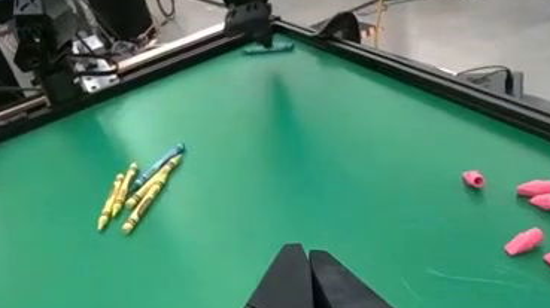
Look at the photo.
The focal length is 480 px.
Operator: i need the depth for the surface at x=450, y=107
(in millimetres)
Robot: about 534mm
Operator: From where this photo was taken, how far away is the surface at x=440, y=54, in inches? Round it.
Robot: about 109in
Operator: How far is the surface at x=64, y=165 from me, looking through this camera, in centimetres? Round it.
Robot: about 62cm
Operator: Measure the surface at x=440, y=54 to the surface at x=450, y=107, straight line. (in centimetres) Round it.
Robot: about 241cm
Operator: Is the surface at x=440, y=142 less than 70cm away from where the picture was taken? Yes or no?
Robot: yes
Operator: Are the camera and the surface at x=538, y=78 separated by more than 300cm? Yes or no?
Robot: no
